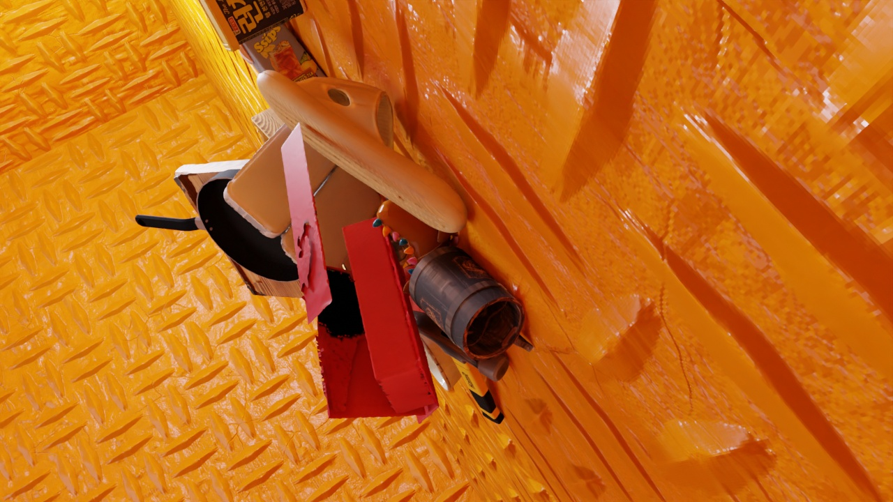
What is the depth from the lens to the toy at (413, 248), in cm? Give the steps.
Edges: (380, 205), (430, 252)
True size across the view: about 7.7 cm
Size in the image = sqrt((430 - 380)^2 + (252 - 205)^2) = 69 px
Focal length: about 640 px
Distance from the camera = focal length * true size / size in the image = 640 * 7.7 / 69 = 71.4 cm
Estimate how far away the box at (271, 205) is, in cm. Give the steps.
Edges: (231, 180), (347, 265)
True size across the view: about 19.9 cm
Size in the image = sqrt((347 - 231)^2 + (265 - 180)^2) = 144 px
Distance from the camera = focal length * true size / size in the image = 640 * 19.9 / 144 = 88.4 cm
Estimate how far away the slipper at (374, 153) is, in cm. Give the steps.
Edges: (257, 77), (464, 226)
True size across the view: about 26.1 cm
Size in the image = sqrt((464 - 257)^2 + (226 - 77)^2) = 255 px
Distance from the camera = focal length * true size / size in the image = 640 * 26.1 / 255 = 65.5 cm
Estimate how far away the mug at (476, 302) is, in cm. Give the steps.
Edges: (428, 253), (522, 346)
True size across the view: about 14.1 cm
Size in the image = sqrt((522 - 428)^2 + (346 - 253)^2) = 132 px
Distance from the camera = focal length * true size / size in the image = 640 * 14.1 / 132 = 68.4 cm
